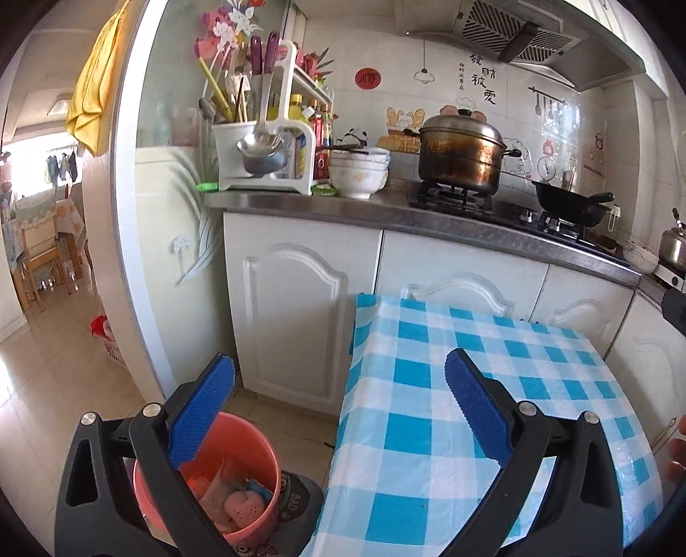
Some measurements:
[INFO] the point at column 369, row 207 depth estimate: 0.505 metres
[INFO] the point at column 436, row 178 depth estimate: 0.634 metres
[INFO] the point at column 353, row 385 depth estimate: 0.362 metres
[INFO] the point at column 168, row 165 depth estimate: 0.484 metres
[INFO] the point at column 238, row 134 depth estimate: 0.448 metres
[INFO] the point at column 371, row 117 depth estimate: 0.889 metres
